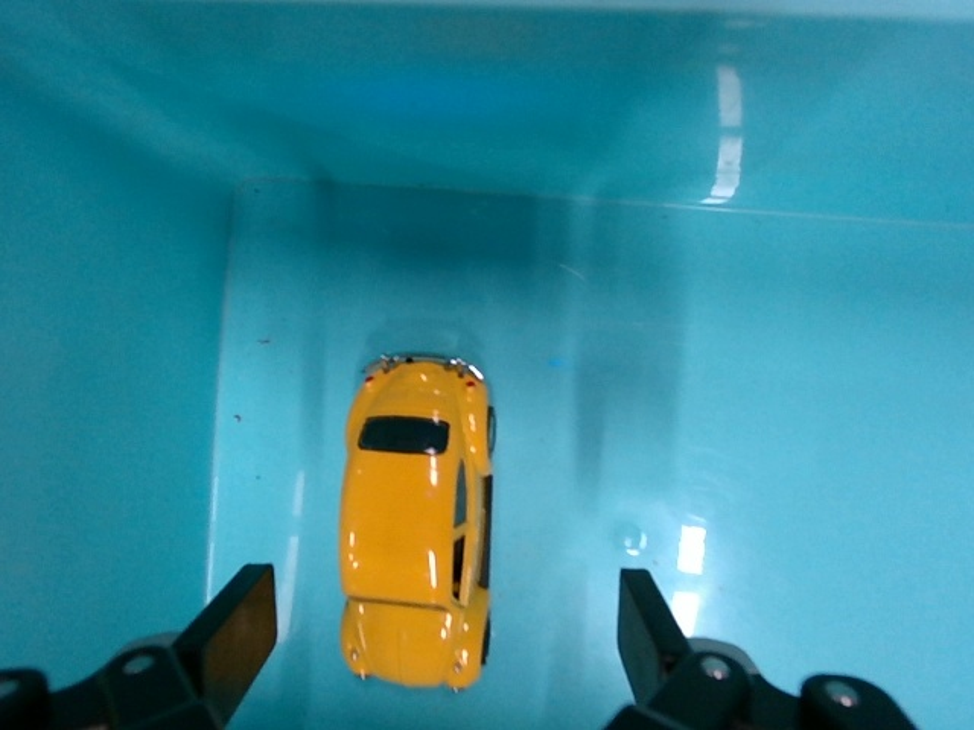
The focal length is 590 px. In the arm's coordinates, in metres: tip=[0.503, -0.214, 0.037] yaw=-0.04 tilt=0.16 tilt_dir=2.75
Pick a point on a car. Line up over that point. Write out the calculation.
Car: at (417, 525)
Spot straight below the gripper: (452, 580)
Error right in the picture ≈ -0.009 m
Error up in the picture ≈ 0.016 m
Picture right, in the arm's axes = (cos(yaw), sin(yaw)) = (cos(-0.04), sin(-0.04)) = (0.999, -0.040)
Picture up, in the arm's axes = (-sin(yaw), cos(yaw)) = (0.040, 0.999)
Move = error right * picture right + error up * picture up = -0.009 * (0.999, -0.040) + 0.016 * (0.040, 0.999) = (-0.008, 0.016) m
New position = tip + move = (0.503, -0.214) + (-0.008, 0.016) = (0.495, -0.198) m
Distance to move = sqrt((-0.008)^2 + 0.016^2) = 0.018 m
Lined up before moving (within 0.02 m)? 0.018 < 0.02, so yes
